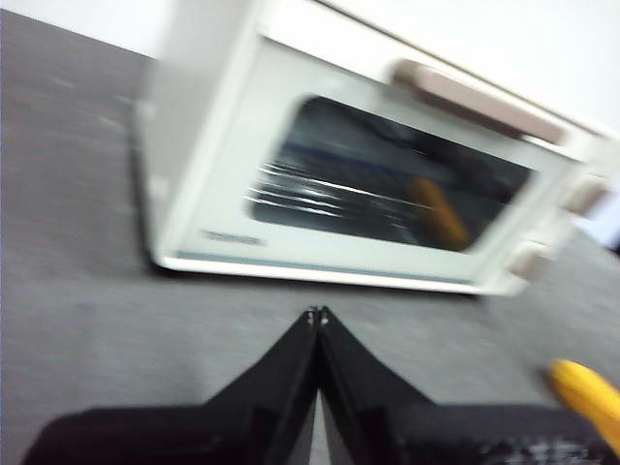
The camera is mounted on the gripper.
Give the depth of the corn at column 590, row 395 relative to the camera. (in metres)
0.375 m
Please give distance of the corn at column 590, row 395 from the point at column 270, row 444. (in metres)
0.404 m
Depth of the point at column 404, row 59 from the viewer, in metres?
0.232 m
Going by depth from the camera, is the point at column 588, row 262 the nearer one relative to the point at column 270, row 444?
No
How far does the camera sit from the point at column 560, row 223, in metres?
0.405 m
How far into the scene is the point at column 275, row 213, counting from the camera, in metres?
0.279 m
Tell me the distance from the camera to the point at column 501, row 53. (in metres)
0.769 m
Along the viewing direction, how far away is the point at column 261, row 232, in metres?
0.285 m
